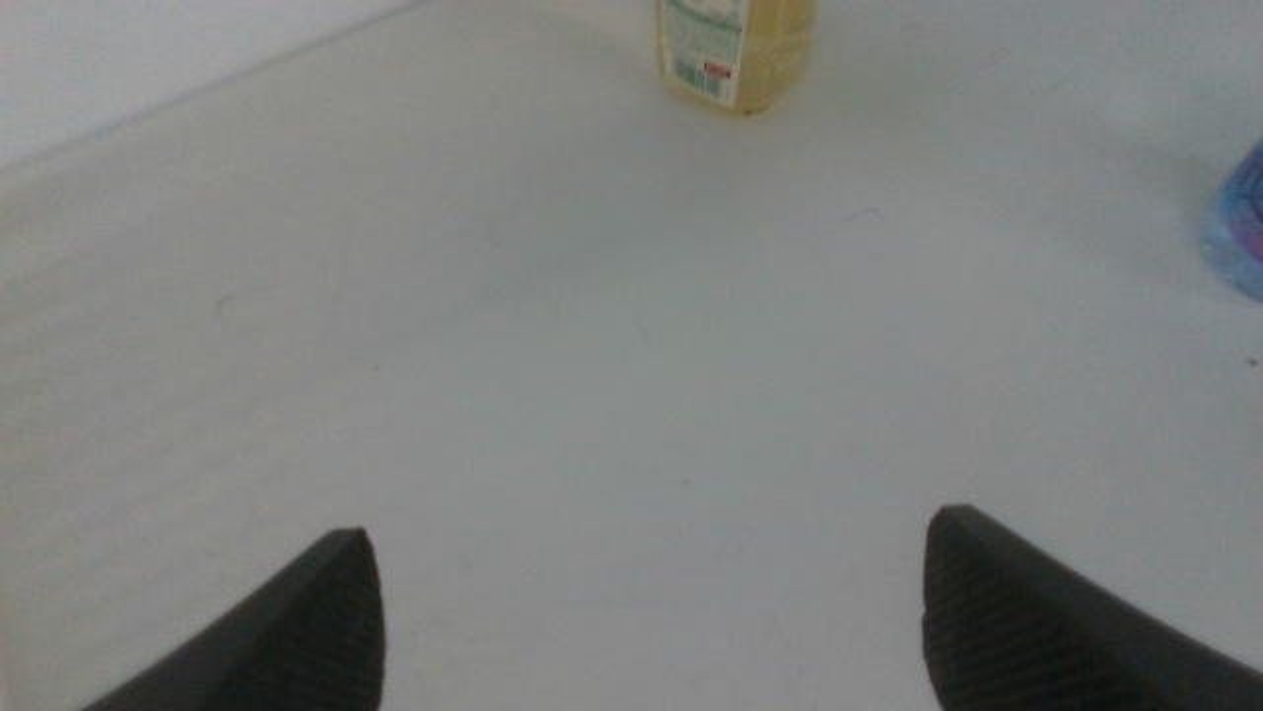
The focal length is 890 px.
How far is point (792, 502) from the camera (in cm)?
32.6
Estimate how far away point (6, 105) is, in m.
0.392
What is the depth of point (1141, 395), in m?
0.337
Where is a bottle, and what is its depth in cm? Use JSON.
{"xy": [735, 42], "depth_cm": 35.5}
